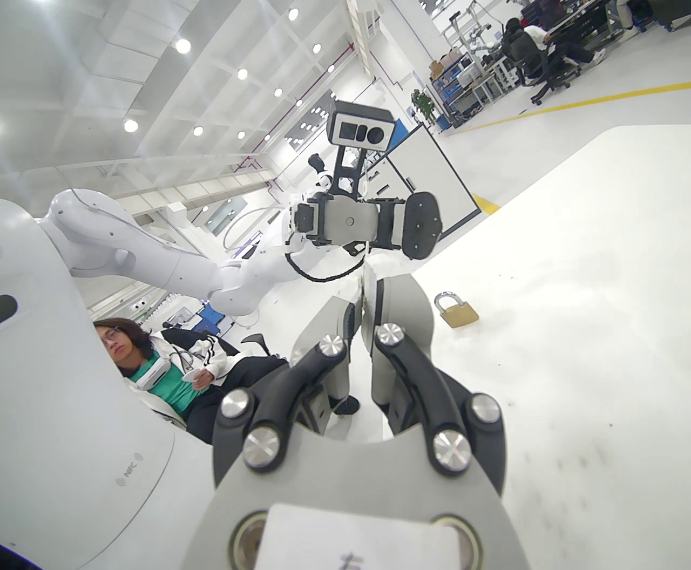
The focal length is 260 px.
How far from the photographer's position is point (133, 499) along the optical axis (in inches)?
10.83

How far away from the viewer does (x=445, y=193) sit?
186.6cm

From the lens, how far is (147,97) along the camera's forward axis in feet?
10.35

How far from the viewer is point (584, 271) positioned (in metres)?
0.29

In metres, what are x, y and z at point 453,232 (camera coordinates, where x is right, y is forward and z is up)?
(0.836, 2.033, 0.307)

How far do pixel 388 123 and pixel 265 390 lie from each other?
0.861ft

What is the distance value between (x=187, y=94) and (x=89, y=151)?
1.53 m

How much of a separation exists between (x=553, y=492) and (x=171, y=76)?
4.72 meters

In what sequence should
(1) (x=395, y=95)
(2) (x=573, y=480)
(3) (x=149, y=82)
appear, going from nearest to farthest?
(2) (x=573, y=480) < (3) (x=149, y=82) < (1) (x=395, y=95)

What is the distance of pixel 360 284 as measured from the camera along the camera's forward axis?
0.11m

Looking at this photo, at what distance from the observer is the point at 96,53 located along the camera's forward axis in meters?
2.28

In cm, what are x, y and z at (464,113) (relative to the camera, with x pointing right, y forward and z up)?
(210.1, 456.8, 283.2)

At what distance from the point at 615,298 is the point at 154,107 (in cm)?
483.7

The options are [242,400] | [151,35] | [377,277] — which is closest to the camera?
[242,400]

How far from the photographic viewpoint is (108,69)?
2.51 m

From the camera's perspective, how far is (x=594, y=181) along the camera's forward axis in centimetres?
39.1

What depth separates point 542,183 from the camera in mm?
499

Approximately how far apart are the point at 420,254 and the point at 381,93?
21.211 ft

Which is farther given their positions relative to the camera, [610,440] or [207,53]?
[207,53]

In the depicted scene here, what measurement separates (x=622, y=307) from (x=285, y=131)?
6.49 metres

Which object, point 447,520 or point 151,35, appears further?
point 151,35

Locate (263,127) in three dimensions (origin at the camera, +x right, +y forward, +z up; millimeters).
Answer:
(-1867, 5638, 3193)
